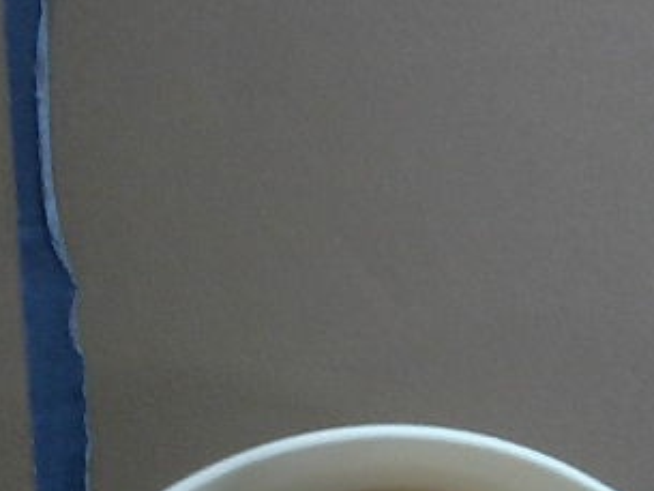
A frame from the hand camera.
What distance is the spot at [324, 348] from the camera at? Around 19.0 cm.
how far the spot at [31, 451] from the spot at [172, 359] approx 3.0 cm
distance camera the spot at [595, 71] About 21.4 cm from the camera.
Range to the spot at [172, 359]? The spot at [172, 359] sits about 18.6 cm away.
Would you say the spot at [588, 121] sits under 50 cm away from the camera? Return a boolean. True
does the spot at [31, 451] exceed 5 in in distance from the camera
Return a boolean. True
